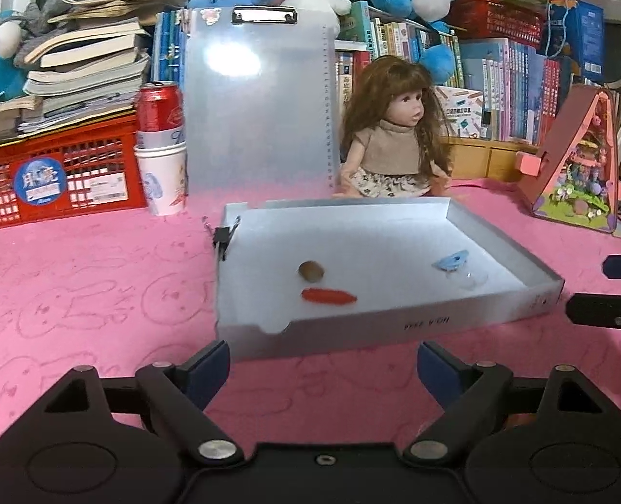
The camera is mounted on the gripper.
pixel (606, 446) or the pink cloth at (86, 302) nearer to camera
A. the pink cloth at (86, 302)
B. pixel (606, 446)
B.
Let me know the depth of pixel (100, 91).
A. 41.9 cm
B. 28.0 cm
C. 62.7 cm
A.
For this photo, is pixel (359, 147) or pixel (454, 257) closer to the camera?
A. pixel (454, 257)
B. pixel (359, 147)
A.
I'd like the distance from the camera to pixel (304, 161).
A. 52.0 cm
B. 110.2 cm
A.
Pixel (37, 422) and pixel (593, 83): which is further from the camera?
A. pixel (37, 422)
B. pixel (593, 83)
B.
Estimate, in the real 3D scene, the distance from pixel (304, 161) to the pink cloth at (86, 302).
A. 73.9 cm
B. 35.4 cm
B.
Estimate, in the real 3D scene, the distance from pixel (593, 83) to pixel (454, 257).
A. 69.6 cm
B. 123.2 cm
A.
